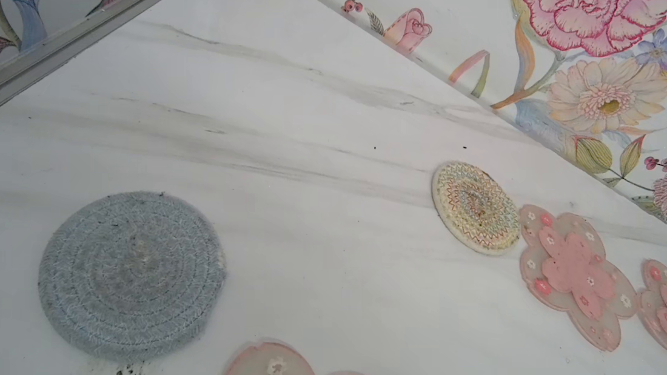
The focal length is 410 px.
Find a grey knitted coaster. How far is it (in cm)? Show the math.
Location: (131, 274)
Opposite edges: (106, 358), (156, 193)
Apparent size = sqrt((156 - 106)^2 + (358 - 193)^2) = 172 px
Physical size ≈ 10.8 cm
Depth = focal length * physical size / apparent size = 410 * 10.8 / 172 = 25.7 cm
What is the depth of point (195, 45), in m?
0.394
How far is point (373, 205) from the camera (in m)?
0.377
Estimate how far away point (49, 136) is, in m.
0.290
